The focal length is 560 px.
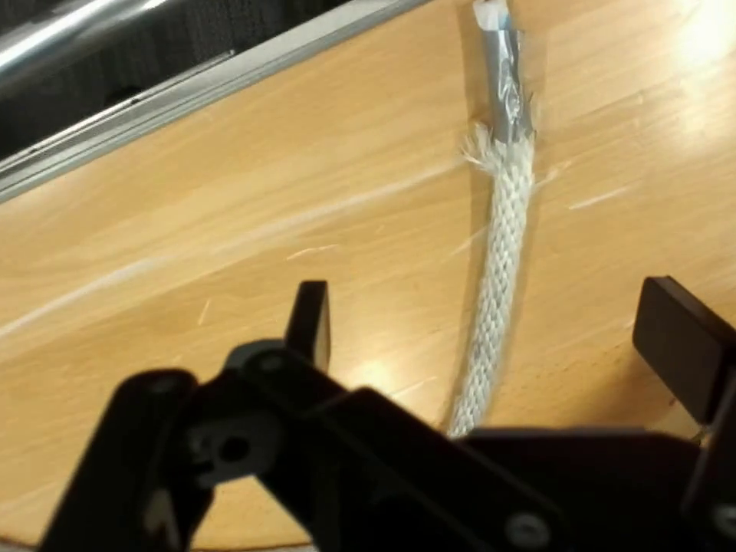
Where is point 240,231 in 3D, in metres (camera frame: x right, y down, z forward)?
(-0.065, -0.023, 0.294)

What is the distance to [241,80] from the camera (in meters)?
0.263

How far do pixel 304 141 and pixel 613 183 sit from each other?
157mm

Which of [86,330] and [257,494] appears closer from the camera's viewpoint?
[86,330]

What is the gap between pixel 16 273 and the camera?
0.303m

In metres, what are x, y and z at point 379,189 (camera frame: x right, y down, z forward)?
(0.006, -0.043, 0.283)

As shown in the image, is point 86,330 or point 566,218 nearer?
point 566,218

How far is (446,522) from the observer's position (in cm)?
7.1

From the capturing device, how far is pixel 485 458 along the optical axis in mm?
83

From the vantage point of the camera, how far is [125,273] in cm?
30.4

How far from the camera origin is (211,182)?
0.282m

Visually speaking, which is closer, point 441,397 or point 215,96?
point 215,96

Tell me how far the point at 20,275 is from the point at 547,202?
276mm

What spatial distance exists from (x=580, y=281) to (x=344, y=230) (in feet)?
0.440

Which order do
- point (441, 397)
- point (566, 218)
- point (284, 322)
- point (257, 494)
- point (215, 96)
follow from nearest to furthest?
1. point (215, 96)
2. point (566, 218)
3. point (284, 322)
4. point (441, 397)
5. point (257, 494)

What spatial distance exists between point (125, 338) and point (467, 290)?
0.192 metres

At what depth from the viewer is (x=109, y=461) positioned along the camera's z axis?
0.287ft

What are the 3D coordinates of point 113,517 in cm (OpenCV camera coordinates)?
(-3.4, 3.3, 7.8)

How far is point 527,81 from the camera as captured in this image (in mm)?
258

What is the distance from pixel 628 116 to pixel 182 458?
0.255 m

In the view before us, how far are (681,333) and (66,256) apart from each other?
28.5cm

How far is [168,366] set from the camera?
330 millimetres

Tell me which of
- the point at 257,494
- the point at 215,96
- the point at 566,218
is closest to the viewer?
the point at 215,96
